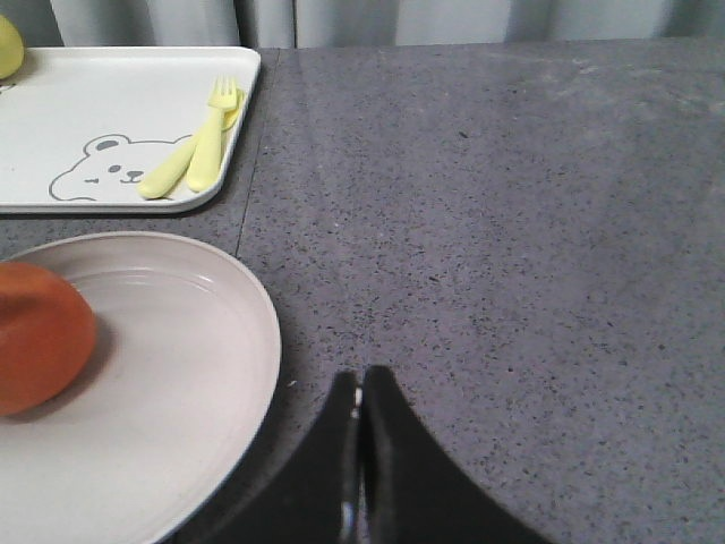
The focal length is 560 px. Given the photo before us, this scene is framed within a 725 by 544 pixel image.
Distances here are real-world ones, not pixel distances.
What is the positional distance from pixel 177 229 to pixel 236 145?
10.8cm

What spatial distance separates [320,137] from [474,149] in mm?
126

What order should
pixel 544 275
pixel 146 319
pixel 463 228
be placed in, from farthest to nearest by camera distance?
pixel 463 228
pixel 544 275
pixel 146 319

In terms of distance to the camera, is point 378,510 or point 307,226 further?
point 307,226

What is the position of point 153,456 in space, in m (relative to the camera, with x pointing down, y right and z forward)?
(0.089, -0.093, 0.255)

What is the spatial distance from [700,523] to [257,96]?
45.3cm

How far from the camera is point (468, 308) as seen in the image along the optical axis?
1.052ft

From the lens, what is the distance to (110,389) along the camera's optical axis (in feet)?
0.930

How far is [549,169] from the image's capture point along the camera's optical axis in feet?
1.392

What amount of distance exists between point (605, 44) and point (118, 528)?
613mm

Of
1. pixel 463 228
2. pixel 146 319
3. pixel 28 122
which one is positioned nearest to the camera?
pixel 146 319

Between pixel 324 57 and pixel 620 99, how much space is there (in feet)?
0.953

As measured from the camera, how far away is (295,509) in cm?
6.7

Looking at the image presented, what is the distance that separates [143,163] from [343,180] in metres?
0.156

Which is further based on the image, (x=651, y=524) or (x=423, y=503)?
(x=651, y=524)

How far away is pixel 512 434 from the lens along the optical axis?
0.262 metres

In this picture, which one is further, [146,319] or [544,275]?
[544,275]

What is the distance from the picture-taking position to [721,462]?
0.821 ft

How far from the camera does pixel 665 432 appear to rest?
10.31 inches

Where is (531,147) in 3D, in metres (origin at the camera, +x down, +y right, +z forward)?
(-0.089, 0.138, 0.448)

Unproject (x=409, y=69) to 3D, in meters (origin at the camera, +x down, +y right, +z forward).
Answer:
(-0.189, 0.051, 0.560)

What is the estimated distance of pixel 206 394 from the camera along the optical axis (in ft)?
0.910

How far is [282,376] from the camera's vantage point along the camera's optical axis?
0.290 metres
